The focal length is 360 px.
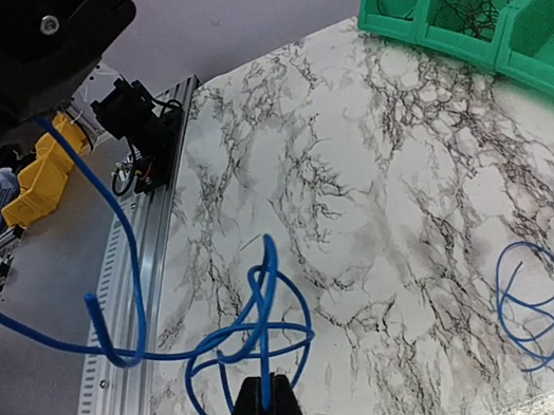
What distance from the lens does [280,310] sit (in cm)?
32.4

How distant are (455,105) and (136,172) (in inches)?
18.79

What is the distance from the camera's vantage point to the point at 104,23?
0.11m

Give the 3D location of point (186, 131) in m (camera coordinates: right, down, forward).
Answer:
(-0.154, -0.130, 0.600)

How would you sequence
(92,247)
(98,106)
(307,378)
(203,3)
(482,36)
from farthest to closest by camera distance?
(203,3) > (92,247) > (98,106) > (482,36) > (307,378)

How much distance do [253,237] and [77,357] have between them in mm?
289

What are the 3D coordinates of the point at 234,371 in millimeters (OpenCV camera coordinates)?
(-38, 148, 305)

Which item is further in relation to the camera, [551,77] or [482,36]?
[482,36]

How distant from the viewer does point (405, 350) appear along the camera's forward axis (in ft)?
0.83

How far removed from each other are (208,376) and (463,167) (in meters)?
0.31

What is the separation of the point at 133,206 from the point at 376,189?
0.37 metres

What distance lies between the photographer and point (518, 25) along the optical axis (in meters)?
0.31

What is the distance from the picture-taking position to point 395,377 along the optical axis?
0.24 m

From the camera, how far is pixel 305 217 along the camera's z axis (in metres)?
0.38

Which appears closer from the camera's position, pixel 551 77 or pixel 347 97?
pixel 551 77

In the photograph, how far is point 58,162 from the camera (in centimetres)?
73.2

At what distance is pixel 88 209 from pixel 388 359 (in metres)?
0.57

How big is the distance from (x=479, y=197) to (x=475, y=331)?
12.2 centimetres

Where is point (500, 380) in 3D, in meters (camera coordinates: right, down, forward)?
(0.160, 0.122, 0.205)

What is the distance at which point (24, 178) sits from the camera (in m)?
0.72

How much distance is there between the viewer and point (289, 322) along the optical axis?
313 millimetres

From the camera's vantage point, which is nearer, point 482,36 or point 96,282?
point 482,36

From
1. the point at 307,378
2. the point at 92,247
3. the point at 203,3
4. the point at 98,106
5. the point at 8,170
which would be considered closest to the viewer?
the point at 307,378
